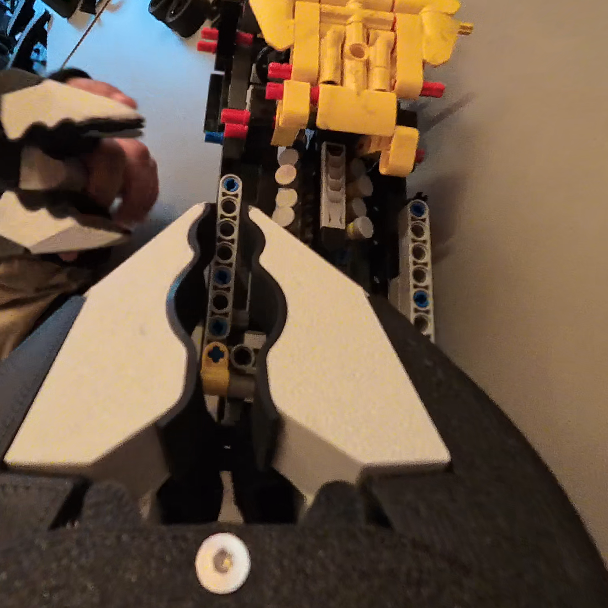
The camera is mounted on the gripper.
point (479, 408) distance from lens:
7.9 centimeters
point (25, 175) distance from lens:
22.5 centimeters
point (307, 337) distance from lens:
8.7 centimeters
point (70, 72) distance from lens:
23.6 centimeters
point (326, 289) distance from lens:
9.9 centimeters
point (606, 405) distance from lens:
15.6 centimeters
